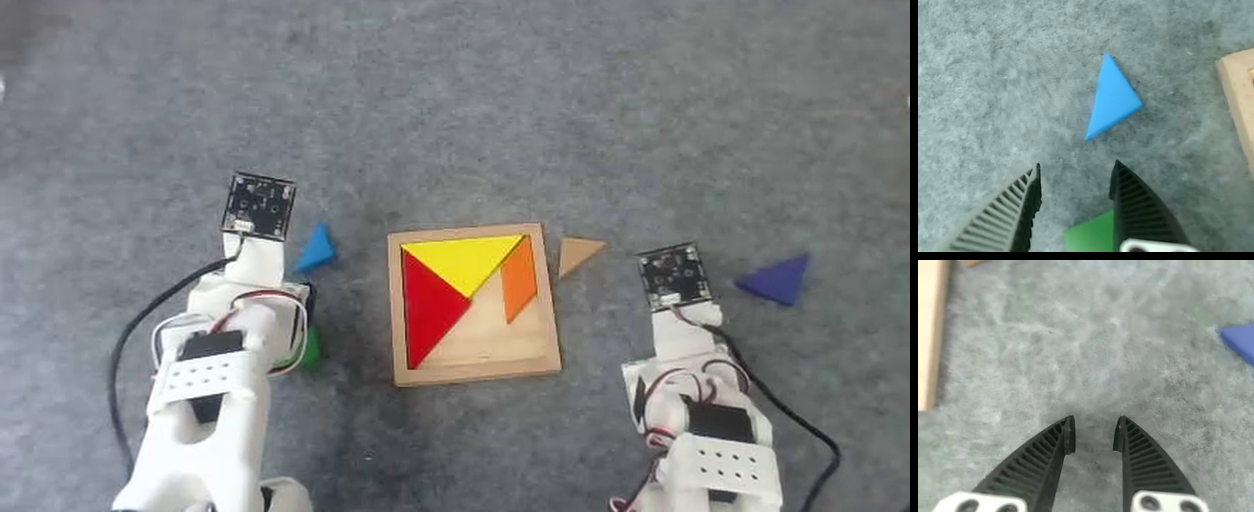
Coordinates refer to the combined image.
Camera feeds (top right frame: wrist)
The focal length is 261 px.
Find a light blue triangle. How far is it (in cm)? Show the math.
Pixel: (1112, 97)
Edge pixels: (1094, 96), (1141, 106)
Span in pixels = sqrt((1141 - 1094)^2 + (106 - 96)^2) = 48 px
Physical span ≈ 2.5 cm
Distance from the camera = focal length * physical span / span in pixels = 261 * 2.5 / 48 = 13.6 cm
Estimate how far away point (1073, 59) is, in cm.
15.1
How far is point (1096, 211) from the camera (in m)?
0.14
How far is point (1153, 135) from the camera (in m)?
0.14
